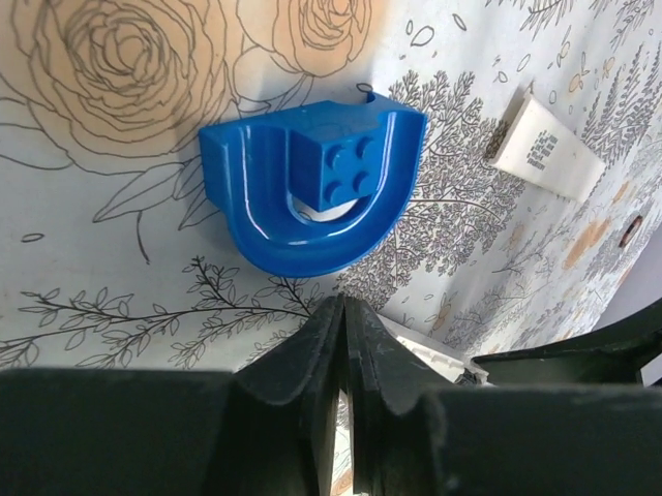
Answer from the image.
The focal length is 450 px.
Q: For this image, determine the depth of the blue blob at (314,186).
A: The estimated depth of the blue blob at (314,186) from the camera is 91mm.
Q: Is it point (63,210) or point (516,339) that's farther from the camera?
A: Checking point (63,210) against point (516,339), the farther from the camera turns out to be point (516,339).
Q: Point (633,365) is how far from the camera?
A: The camera sees point (633,365) at a depth of 228mm.
